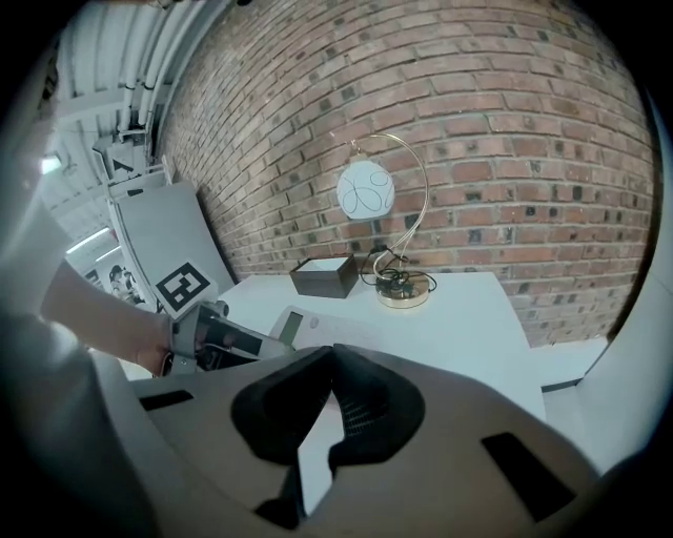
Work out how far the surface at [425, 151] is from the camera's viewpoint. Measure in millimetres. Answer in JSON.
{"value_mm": 319}
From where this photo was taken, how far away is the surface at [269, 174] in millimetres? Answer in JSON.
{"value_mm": 569}
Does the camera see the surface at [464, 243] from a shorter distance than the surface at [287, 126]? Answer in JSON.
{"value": true}
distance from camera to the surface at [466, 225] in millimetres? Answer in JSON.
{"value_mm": 352}
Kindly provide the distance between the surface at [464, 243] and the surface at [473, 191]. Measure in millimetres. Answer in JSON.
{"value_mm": 144}
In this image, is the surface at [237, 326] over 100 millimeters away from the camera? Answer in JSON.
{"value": true}
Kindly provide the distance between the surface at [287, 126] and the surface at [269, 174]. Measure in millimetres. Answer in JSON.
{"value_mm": 202}
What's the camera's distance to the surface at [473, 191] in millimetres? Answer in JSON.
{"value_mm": 305}
